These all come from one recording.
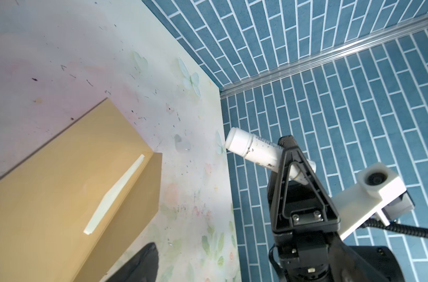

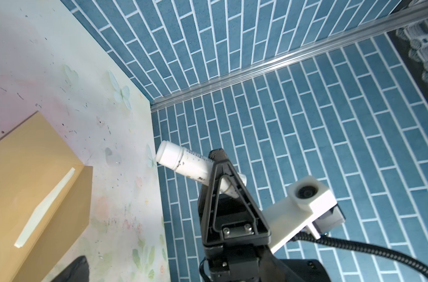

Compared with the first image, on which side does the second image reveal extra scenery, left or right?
right
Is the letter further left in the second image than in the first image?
yes
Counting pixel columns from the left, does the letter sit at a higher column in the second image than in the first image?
no
